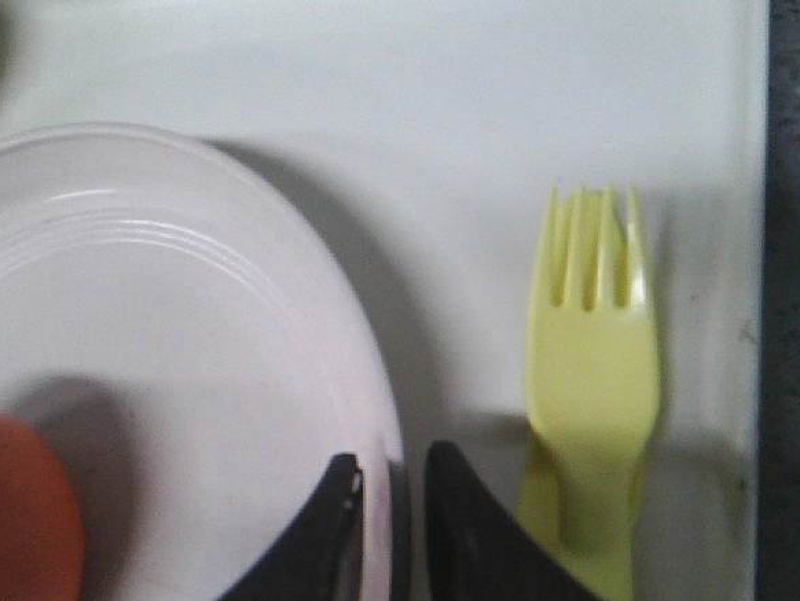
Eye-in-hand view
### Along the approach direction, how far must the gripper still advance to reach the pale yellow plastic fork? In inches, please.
0.6 inches

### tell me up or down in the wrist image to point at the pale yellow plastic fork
up

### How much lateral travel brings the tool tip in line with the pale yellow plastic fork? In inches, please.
right 1.3 inches

